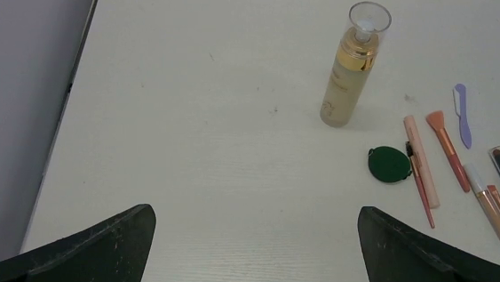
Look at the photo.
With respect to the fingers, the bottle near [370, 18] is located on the right.
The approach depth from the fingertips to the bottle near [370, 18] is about 24.5 cm.
